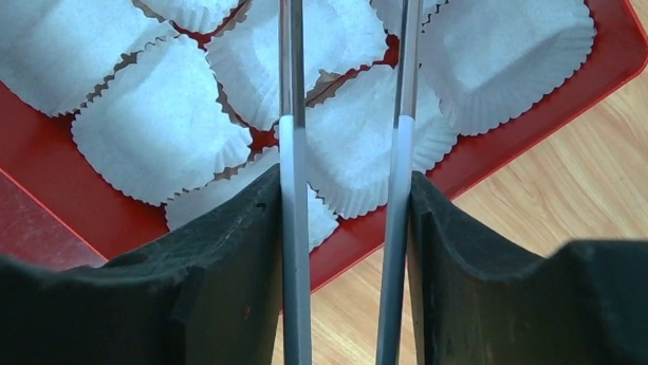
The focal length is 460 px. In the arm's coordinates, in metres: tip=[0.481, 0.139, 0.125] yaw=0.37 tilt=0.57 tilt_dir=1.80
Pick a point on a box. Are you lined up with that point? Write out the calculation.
Box: pixel (22, 139)
Spot straight below the gripper: (339, 98)
Offset right in the image ~ -0.147 m
Offset up in the image ~ -0.007 m
Image right, in the arm's axes = (cos(yaw), sin(yaw)) = (cos(0.37), sin(0.37)) = (0.932, 0.362)
Image up, in the arm's axes = (-sin(yaw), cos(yaw)) = (-0.362, 0.932)
Move = offset right * image right + offset up * image up = -0.147 * (0.932, 0.362) + (-0.007) * (-0.362, 0.932) = (-0.134, -0.060) m
Goal = tip + move = (0.481, 0.139) + (-0.134, -0.060) = (0.347, 0.079) m
Distance to move = sqrt((-0.134)**2 + (-0.060)**2) = 0.147 m
Lined up (within 0.02 m)? 0.147 >= 0.02, so no
